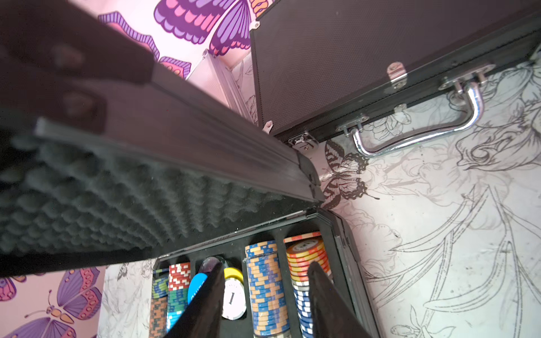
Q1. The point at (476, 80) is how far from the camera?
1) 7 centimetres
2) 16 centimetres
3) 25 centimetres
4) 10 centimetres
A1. 2

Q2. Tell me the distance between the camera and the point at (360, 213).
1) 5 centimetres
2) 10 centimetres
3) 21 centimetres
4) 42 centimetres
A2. 3

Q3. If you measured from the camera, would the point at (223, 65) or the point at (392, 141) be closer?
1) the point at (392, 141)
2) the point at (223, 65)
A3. 1

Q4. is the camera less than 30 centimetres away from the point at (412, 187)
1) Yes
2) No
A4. 1

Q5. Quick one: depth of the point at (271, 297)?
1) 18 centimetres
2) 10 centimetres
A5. 1

